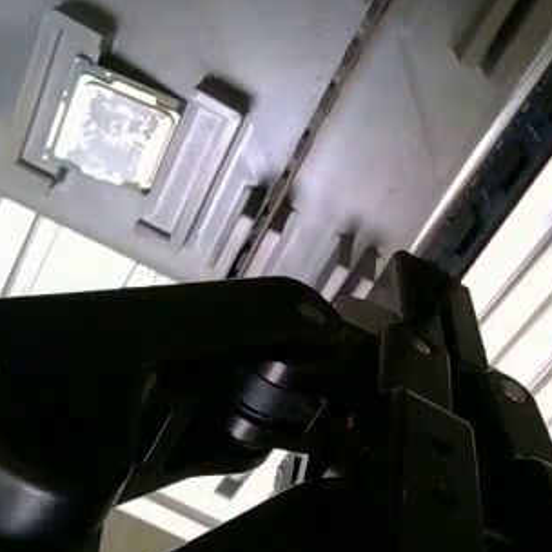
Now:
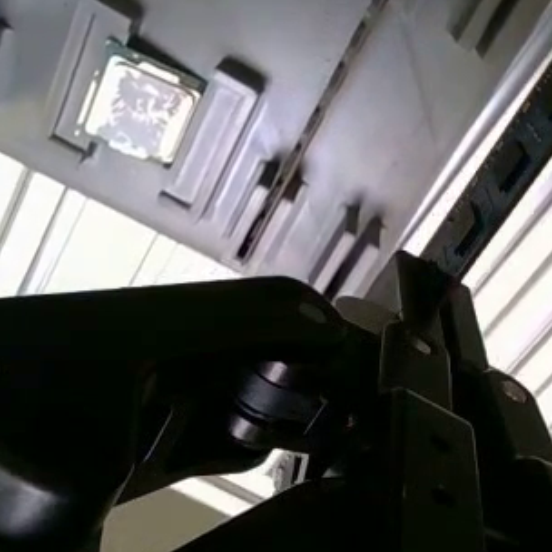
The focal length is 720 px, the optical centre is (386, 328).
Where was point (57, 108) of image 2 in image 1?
[23, 130]
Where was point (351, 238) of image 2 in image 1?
[344, 271]
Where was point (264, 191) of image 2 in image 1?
[249, 221]
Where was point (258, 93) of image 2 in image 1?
[243, 115]
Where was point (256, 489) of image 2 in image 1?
hidden
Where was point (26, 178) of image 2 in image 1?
out of view
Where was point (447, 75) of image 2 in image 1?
[449, 94]
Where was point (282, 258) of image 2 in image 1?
hidden
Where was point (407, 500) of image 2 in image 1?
on the gripper
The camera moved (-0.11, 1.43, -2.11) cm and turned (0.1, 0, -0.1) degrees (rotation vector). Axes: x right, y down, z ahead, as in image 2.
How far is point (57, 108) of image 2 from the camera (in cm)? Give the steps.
Same point in image 1: (23, 130)
Lens distortion: small
Without the rotation = (23, 130) rotated by (-0.1, 0, 0.1) degrees = (24, 131)
Disparity in x = 24 - 57 = -33 px
Pixels from centre = 24 - 386 = -362 px
Depth = (focal length × move right - pixels from centre × move ahead) / disparity = (720 × (-0.11) - (-362) × (-2.11)) / (-33) = (-79.2 - 763.82) / (-33) = -843.02 / (-33) = 25.5 cm
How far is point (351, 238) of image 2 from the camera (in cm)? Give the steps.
Same point in image 1: (344, 271)
Lens distortion: small
Without the rotation = (344, 271) rotated by (-0.1, 0, 0.1) degrees = (344, 272)
Disparity in y = 272 - 238 = 34 px
Pixels from centre = 272 - 328 = -56 px
Depth = (focal length × move down - pixels from centre × move ahead) / disparity = (720 × 1.43 - (-56) × (-2.11)) / 34 = (1029.6 - 118.16) / 34 = 911.44 / 34 = 26.8 cm
